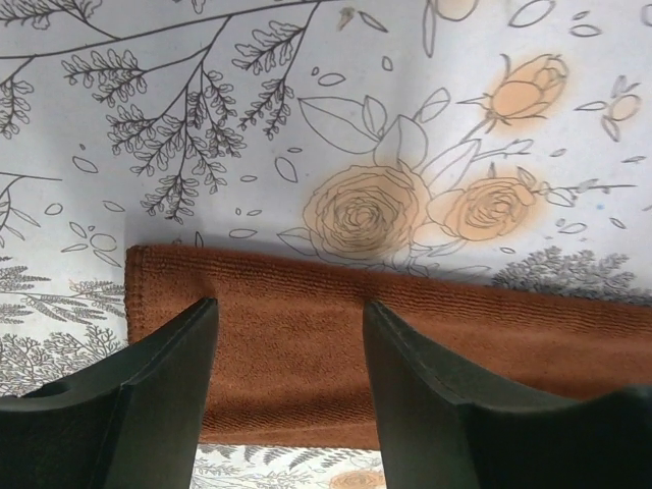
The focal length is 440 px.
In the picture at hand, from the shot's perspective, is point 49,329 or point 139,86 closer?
point 139,86

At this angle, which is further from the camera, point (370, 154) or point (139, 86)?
point (370, 154)

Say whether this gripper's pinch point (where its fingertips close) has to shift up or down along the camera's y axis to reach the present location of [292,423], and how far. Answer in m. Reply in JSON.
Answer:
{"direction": "down", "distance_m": 0.063}

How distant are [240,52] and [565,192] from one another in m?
0.109

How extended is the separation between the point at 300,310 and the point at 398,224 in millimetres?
48

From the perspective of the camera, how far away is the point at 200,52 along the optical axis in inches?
4.02

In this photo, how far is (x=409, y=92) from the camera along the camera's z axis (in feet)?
0.378

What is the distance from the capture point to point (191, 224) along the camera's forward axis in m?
0.136

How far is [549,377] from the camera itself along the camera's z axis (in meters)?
0.209

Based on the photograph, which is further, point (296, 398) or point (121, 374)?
point (296, 398)

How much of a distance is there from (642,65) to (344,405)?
0.165m

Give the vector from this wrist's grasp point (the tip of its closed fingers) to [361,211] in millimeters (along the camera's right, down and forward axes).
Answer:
(23, -32, -8)

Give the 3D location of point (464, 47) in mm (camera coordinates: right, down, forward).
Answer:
(33, -48, 109)

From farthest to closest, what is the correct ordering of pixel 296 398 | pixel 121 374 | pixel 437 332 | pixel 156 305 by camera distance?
pixel 296 398
pixel 437 332
pixel 156 305
pixel 121 374

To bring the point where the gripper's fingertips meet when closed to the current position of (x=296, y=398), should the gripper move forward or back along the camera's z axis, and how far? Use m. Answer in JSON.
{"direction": "forward", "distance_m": 0.051}

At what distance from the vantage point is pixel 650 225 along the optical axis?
0.520 ft

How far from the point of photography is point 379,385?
122 millimetres

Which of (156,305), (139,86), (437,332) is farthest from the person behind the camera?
(437,332)

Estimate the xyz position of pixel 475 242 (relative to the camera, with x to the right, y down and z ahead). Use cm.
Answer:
(5.1, -0.1, 15.5)

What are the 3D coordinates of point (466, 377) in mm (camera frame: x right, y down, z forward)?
(26, 25, 82)

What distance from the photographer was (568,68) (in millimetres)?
116

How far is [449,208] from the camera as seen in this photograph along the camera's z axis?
14.3 cm

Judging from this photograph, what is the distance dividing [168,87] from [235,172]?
0.096 ft

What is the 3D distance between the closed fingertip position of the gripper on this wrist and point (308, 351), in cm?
3.8

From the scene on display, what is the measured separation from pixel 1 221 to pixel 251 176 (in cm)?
7.9

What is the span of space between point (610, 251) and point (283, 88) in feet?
0.438

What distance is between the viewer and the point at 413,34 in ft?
0.346
